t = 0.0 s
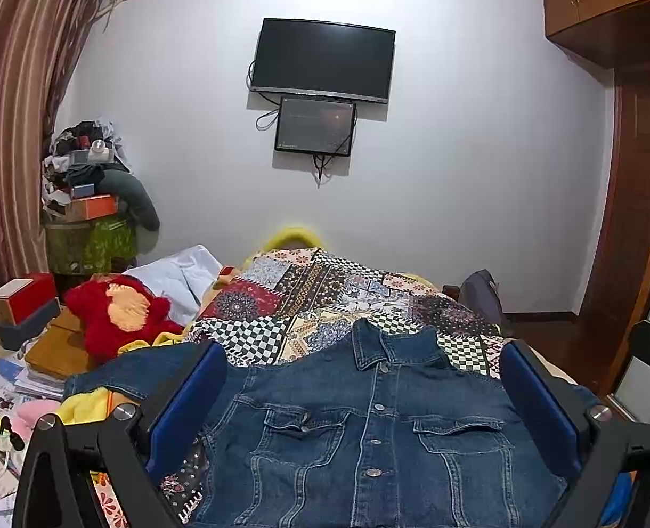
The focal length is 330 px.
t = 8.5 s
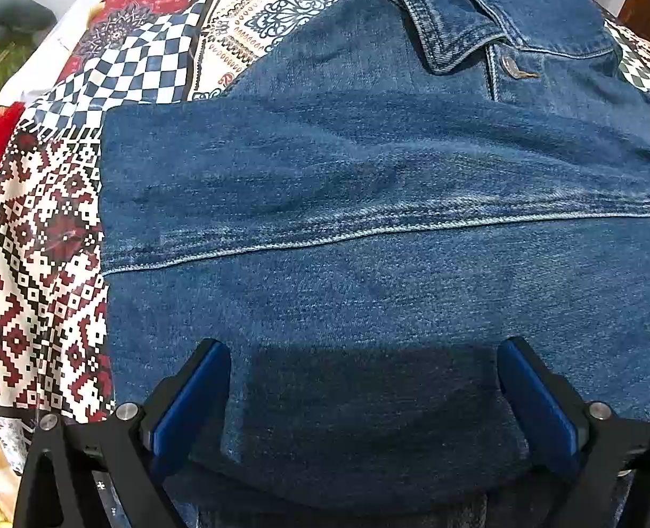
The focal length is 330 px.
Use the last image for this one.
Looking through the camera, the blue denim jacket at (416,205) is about 12 centimeters away.
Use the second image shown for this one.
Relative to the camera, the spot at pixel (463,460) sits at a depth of 9 centimeters.
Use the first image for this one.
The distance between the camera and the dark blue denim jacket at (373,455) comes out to 34 centimeters.
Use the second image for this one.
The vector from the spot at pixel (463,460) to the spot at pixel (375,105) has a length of 16 centimeters.
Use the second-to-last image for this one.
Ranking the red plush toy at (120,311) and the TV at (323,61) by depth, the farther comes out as the TV.
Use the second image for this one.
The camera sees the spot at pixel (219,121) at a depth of 15 centimeters.
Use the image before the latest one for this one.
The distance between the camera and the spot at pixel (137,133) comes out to 163 centimeters.
